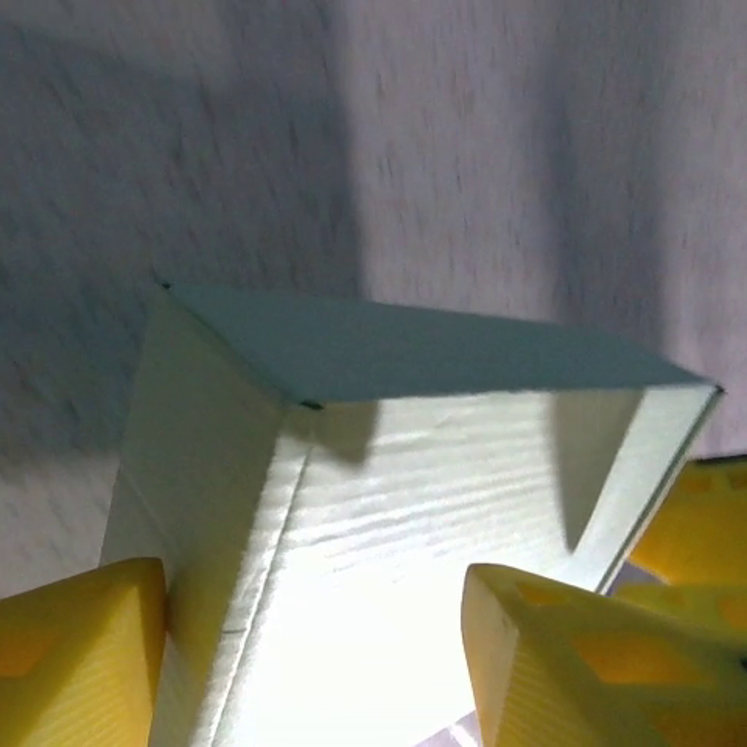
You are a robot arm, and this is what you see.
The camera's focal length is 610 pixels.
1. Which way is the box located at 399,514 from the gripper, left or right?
right
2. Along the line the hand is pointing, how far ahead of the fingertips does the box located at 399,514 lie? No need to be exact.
0.01 m
